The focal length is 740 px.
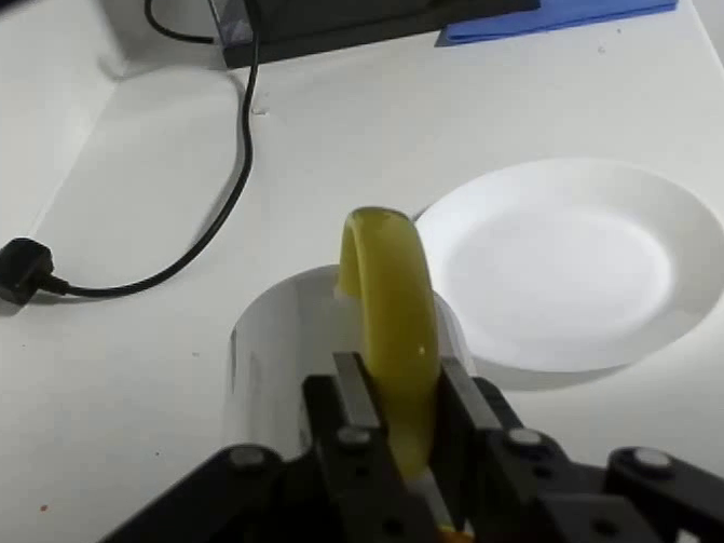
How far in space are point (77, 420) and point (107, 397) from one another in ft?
0.082

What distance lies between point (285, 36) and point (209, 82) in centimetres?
9.2

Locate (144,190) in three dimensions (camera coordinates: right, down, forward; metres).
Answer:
(-0.199, -0.074, 0.658)

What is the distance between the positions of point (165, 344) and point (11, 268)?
0.145 metres

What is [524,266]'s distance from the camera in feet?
1.646

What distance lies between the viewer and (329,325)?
7.61 inches

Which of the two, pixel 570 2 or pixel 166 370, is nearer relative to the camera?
pixel 166 370

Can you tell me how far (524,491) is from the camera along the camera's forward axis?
114mm

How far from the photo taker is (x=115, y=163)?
69.9cm

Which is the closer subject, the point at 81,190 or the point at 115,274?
the point at 115,274

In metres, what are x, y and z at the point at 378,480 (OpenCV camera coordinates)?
(0.002, 0.031, 0.109)

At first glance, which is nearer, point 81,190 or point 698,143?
point 698,143

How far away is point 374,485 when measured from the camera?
0.108 metres

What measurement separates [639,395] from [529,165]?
0.644ft

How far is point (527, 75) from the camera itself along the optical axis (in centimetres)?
67.1

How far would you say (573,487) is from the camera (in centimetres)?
11.8

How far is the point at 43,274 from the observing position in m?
0.552
